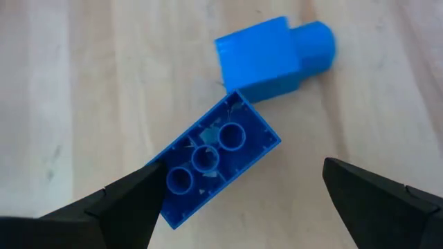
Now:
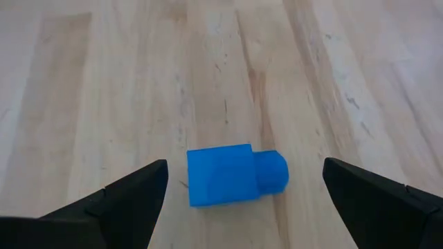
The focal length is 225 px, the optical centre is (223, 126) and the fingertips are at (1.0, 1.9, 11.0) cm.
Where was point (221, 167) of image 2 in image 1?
[254, 48]
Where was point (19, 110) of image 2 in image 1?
[66, 44]
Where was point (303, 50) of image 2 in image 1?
out of view
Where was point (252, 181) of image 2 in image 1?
[293, 56]
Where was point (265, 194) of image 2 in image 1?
[309, 73]
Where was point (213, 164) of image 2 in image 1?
[244, 46]
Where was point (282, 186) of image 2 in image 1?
[328, 59]
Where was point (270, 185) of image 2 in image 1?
[314, 60]
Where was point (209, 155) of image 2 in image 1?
[239, 38]
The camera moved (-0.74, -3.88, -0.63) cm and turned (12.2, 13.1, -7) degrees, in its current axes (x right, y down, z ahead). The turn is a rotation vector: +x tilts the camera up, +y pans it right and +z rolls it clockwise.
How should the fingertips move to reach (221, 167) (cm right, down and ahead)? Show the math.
Same point in image 1: (254, 48)
Lens distortion: small
Corrected for the turn = (254, 48) rotated by (-12.2, -13.1, 7) degrees = (208, 100)
Parallax in y = 100 - 167 = -67 px
Pixels from centre = 100 - 126 = -26 px
Depth = (focal length * move down - pixels from centre * move ahead) / parallax = (225 * (-3.88) - (-26) * (-0.63)) / (-67) = (-873 - 16.38) / (-67) = -889.38 / (-67) = 13.3 cm
Right of the camera = (x - centre x) * depth / focal length = (221 - 223) * 13.3 / 225 = -0.1 cm
Down from the camera = (y - centre y) * depth / focal length = (167 - 126) * 13.3 / 225 = 2.4 cm
From the fingertips = (right, down, depth) - fingertips = (-0.1, 2.4, 13.3) - (1.0, 1.9, 11.0) = (-1.1, 0.5, 2.3) cm
Between the fingers? no
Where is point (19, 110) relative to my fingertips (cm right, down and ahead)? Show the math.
Same point in image 1: (66, 44)
Lens distortion: small
Corrected for the turn = (66, 44) rotated by (-12.2, -13.1, 7) degrees = (0, 60)
Parallax in y = 60 - 110 = -50 px
Pixels from centre = 60 - 126 = -66 px
Depth = (focal length * move down - pixels from centre * move ahead) / parallax = (225 * (-3.88) - (-66) * (-0.63)) / (-50) = (-873 - 41.58) / (-50) = -914.58 / (-50) = 18.3 cm
Right of the camera ≈ -16.8 cm
Down from the camera ≈ -1.4 cm
From the fingertips = (right, down, depth) - fingertips = (-16.8, -1.4, 18.3) - (1.0, 1.9, 11.0) = (-17.8, -3.3, 7.3) cm
Between the fingers? no
